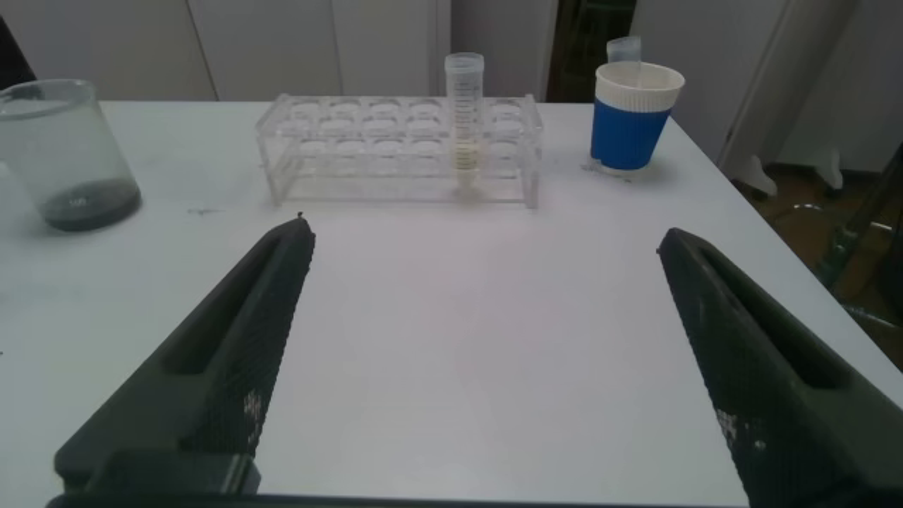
Query: What's the biggest dimension of the blue-and-white paper cup?
Result: That's around 104 millimeters.
Query: Give the depth of the tall graduated tube near 462,62 relative to the camera.
Result: Approximately 360 millimeters.
Query: the blue-and-white paper cup how wide
Result: It's about 64 millimeters across.
